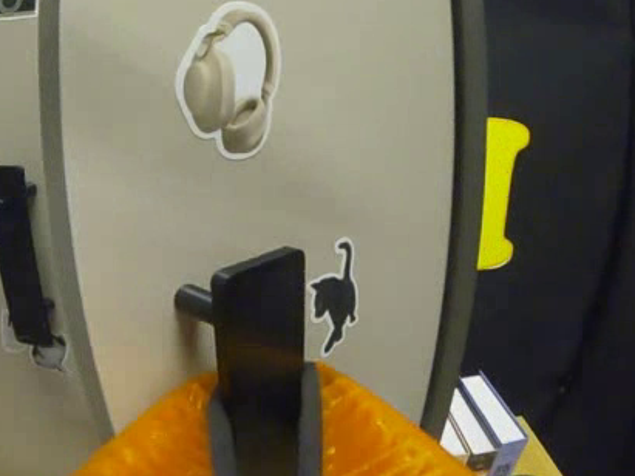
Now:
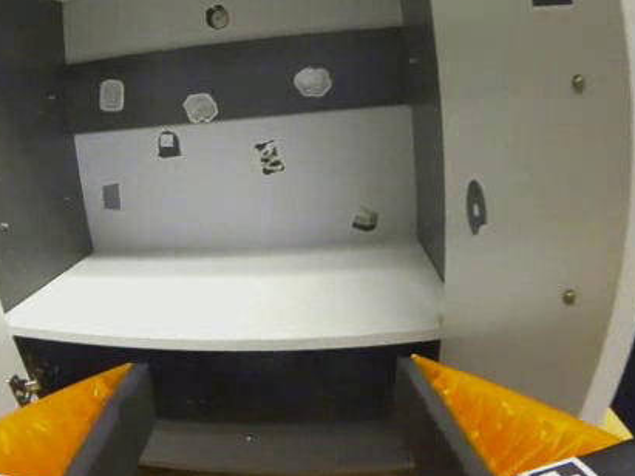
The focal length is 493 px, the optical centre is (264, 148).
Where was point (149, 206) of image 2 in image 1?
hidden
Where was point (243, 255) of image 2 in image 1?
hidden
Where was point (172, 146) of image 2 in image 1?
hidden
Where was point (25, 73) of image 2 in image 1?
out of view
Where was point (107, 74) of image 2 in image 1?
hidden
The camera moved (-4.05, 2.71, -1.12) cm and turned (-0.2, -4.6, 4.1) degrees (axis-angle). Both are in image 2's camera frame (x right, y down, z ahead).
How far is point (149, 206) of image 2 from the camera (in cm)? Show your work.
In image 1: hidden, so can't triangulate
Depth ≈ 78.4 cm
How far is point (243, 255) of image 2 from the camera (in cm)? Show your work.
In image 1: hidden, so can't triangulate
Depth ≈ 73.3 cm
